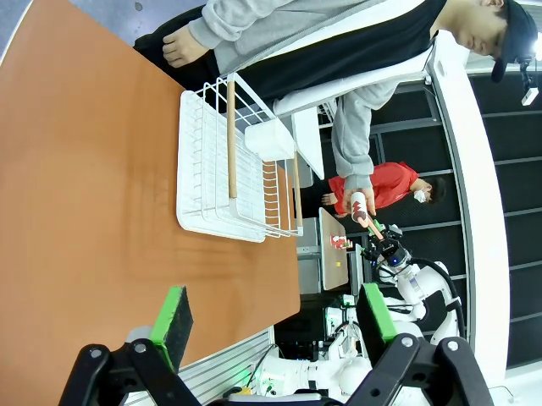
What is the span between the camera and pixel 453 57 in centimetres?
281.1

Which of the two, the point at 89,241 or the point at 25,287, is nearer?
the point at 25,287

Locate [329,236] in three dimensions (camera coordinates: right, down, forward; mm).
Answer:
(388, 190, 1987)

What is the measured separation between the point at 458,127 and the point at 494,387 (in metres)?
2.881

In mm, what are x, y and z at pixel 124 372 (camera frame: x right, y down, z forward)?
(-51, 57, 87)

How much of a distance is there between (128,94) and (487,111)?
3695mm

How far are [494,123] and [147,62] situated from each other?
3.617 metres

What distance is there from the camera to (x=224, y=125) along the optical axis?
0.804 metres

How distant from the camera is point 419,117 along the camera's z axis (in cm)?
317.8

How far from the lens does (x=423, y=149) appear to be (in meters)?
3.132

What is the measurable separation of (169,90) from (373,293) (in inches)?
23.75

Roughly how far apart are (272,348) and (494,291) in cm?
268.7

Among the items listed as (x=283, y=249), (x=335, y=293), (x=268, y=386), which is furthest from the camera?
(x=335, y=293)

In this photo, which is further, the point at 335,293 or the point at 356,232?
the point at 356,232

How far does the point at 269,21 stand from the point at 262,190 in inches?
20.70

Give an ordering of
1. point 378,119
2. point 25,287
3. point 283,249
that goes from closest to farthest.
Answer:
1. point 25,287
2. point 283,249
3. point 378,119

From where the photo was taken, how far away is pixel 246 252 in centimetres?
82.9

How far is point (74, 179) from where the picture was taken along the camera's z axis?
363 millimetres

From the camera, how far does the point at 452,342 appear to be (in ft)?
0.316

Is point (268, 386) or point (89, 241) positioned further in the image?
point (268, 386)

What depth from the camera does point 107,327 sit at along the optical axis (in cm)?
37.1

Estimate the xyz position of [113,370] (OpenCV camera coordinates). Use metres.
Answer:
(-0.055, 0.056, 0.086)

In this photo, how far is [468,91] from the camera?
9.312 ft
